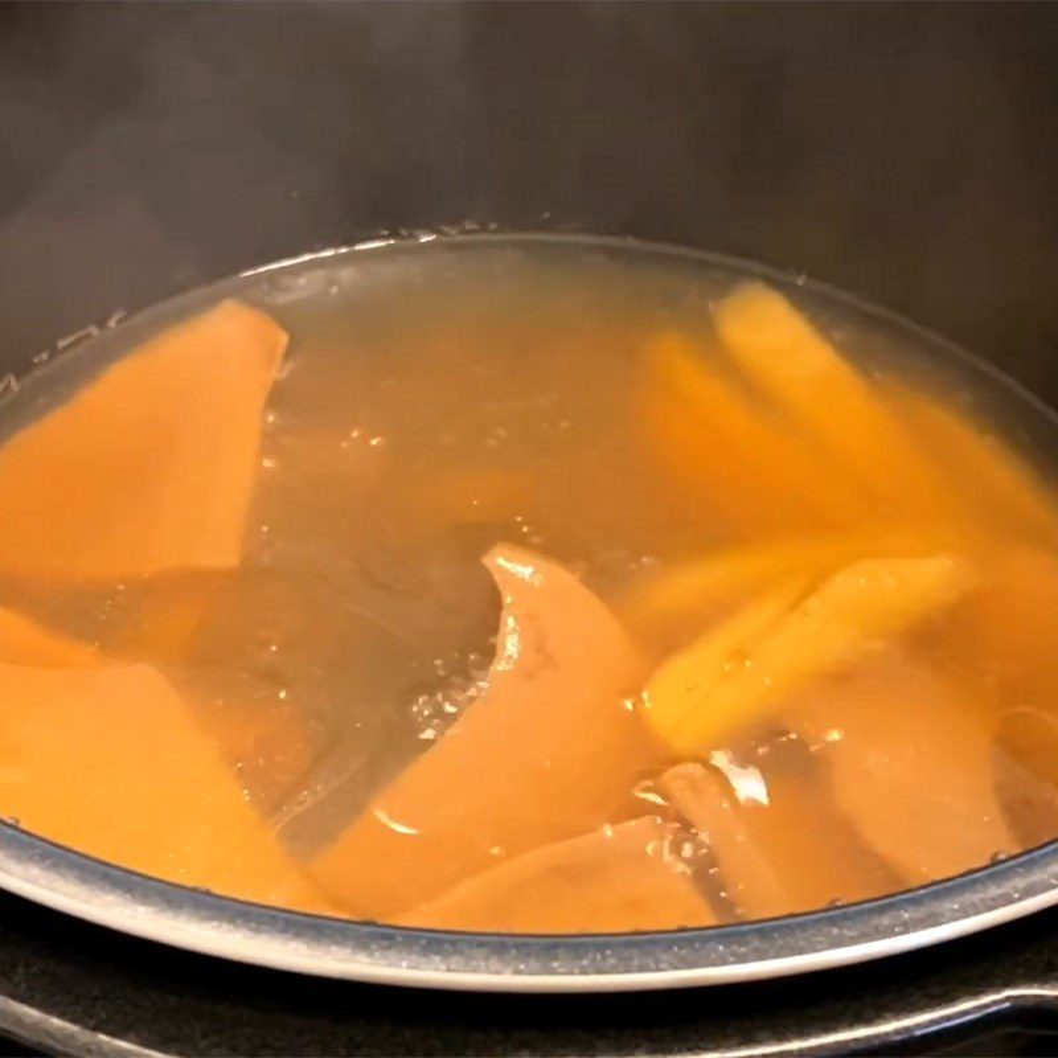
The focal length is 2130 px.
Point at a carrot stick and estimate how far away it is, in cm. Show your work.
Position in the image: (791, 647)
Edge pixels: (648, 721), (958, 560)
Size in pixels = √((958 - 648)² + (721 - 560)²) = 349 px
True size ≈ 6.1 cm
Distance = focal length × true size / size in pixels = 2130 × 6.1 / 349 = 37.2 cm
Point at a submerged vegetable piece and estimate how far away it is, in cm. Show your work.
Position in the image: (505, 753)
Edge pixels: (370, 917), (611, 615)
Size in pixels = √((611 - 370)² + (917 - 615)²) = 386 px
True size ≈ 6.3 cm
Distance = focal length × true size / size in pixels = 2130 × 6.3 / 386 = 34.8 cm
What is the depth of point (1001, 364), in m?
0.464
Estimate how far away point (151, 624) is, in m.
0.382
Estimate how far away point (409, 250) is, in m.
0.493
